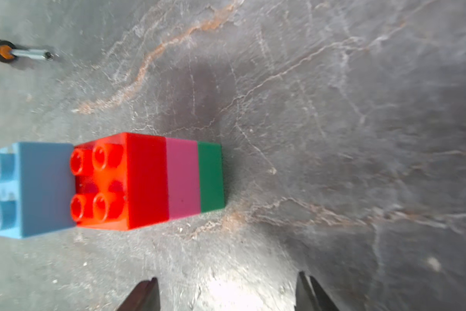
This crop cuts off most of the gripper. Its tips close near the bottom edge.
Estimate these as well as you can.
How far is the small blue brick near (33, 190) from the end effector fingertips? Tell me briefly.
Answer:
Estimated at 3.1 in.
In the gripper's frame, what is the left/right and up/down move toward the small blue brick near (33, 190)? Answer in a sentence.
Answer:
Move the gripper 2.8 in to the left and 1.3 in up.
